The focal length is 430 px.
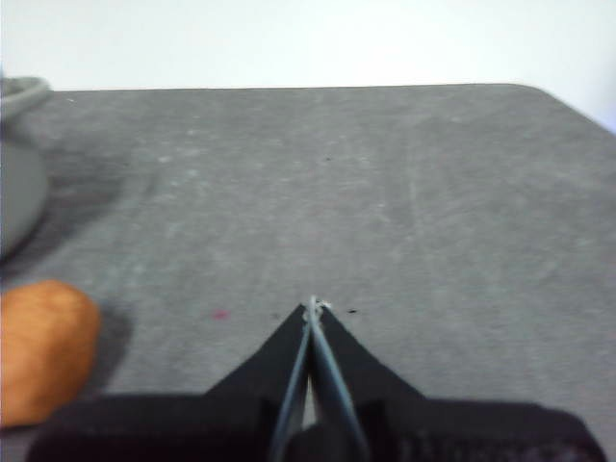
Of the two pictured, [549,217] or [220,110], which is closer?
[549,217]

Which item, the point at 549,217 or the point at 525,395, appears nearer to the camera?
the point at 525,395

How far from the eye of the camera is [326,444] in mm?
90

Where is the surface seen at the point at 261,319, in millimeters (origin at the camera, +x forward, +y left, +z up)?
(293, 37, -60)

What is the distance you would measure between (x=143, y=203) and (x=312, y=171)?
175mm

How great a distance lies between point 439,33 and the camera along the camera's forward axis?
68.0 centimetres

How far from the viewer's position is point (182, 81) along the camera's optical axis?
0.708 metres

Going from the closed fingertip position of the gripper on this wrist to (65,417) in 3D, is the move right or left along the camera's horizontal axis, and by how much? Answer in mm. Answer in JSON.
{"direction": "left", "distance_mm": 31}

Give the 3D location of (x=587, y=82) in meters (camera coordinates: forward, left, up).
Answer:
(0.730, -0.456, 0.248)

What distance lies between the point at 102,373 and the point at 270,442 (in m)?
0.233

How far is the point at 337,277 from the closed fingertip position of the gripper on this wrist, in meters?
0.195

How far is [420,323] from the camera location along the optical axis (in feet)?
0.948

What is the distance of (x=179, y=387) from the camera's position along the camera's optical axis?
250 millimetres

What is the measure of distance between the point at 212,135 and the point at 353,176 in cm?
20.8

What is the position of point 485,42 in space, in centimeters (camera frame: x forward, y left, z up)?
(69.1, -26.9, 29.7)

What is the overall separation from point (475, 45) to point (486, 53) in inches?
0.91

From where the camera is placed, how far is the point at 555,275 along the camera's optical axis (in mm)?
329

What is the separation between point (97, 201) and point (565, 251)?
0.419 metres

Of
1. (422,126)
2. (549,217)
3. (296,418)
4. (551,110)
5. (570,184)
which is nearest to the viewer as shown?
(296,418)

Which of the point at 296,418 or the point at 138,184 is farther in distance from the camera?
the point at 138,184

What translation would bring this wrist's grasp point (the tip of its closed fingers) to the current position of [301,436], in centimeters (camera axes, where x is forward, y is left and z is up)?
(-4.2, 0.3, -1.8)

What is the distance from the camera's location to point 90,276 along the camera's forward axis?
329 millimetres

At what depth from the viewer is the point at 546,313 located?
296 mm

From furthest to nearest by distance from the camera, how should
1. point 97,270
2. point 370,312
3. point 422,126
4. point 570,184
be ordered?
point 422,126
point 570,184
point 97,270
point 370,312

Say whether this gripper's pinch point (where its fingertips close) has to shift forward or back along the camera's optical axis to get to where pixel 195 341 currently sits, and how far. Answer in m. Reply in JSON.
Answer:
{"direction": "forward", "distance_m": 0.144}

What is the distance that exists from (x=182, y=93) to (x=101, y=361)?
21.01 inches

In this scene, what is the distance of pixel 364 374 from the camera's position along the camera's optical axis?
0.286ft
